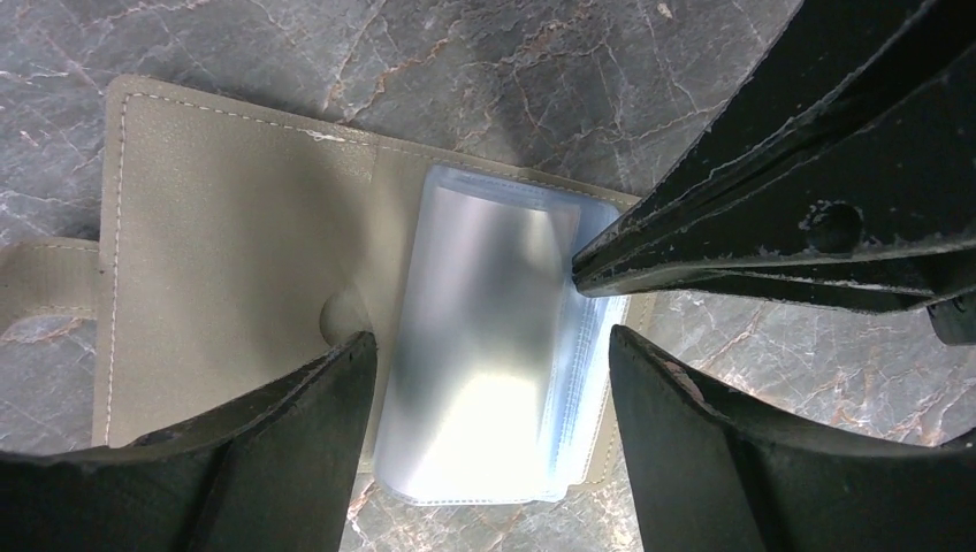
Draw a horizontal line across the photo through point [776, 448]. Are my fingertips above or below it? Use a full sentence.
In the photo, the fingertips are above point [776, 448].
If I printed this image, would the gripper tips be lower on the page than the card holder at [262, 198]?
Yes.
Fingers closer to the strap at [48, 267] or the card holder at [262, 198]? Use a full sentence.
Of the two candidates, the card holder at [262, 198] and the strap at [48, 267], the one nearest the TCP is the card holder.
